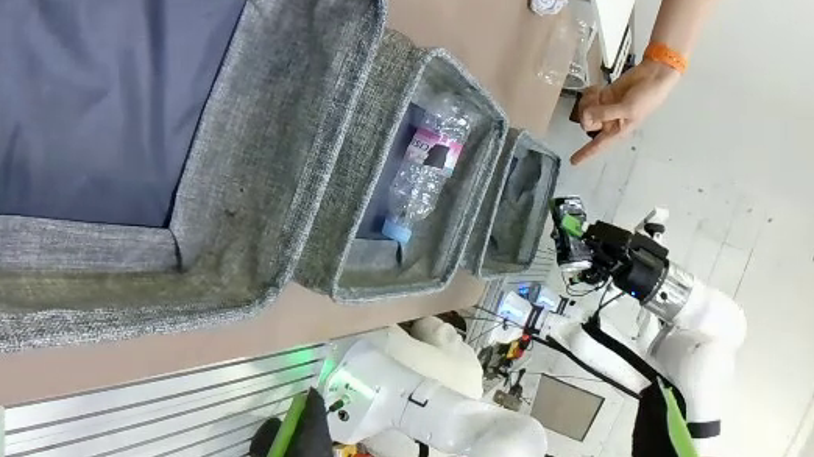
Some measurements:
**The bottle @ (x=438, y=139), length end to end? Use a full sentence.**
The longest measurement of the bottle @ (x=438, y=139) is around 6.4 inches.

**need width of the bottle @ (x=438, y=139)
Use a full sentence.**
The estimated width of the bottle @ (x=438, y=139) is 2.0 inches.

